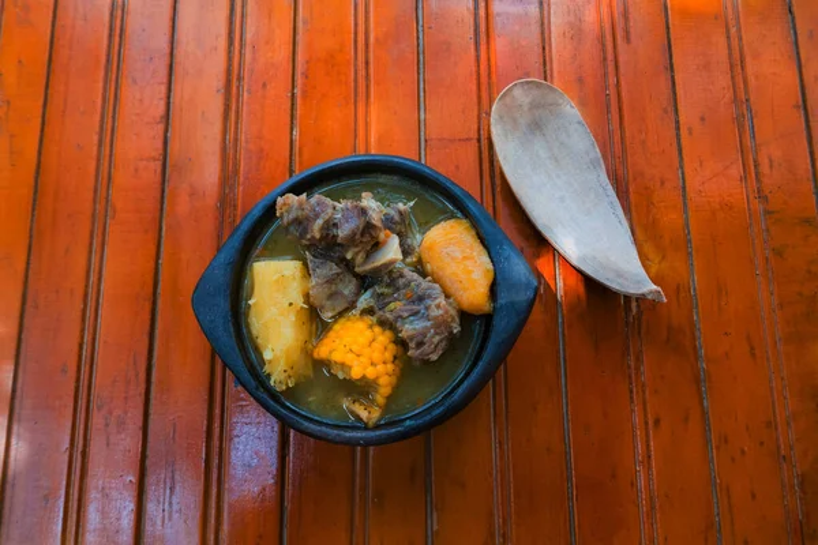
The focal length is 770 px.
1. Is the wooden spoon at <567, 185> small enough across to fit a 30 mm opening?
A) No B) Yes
A
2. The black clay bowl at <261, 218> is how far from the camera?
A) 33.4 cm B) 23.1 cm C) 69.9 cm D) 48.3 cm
D
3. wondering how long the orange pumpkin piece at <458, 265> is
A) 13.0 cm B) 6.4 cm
B
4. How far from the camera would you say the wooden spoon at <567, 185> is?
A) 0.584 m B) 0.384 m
A
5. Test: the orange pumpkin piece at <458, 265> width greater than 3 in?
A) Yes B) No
B
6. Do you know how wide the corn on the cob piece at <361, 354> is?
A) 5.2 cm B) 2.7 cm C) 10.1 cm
A
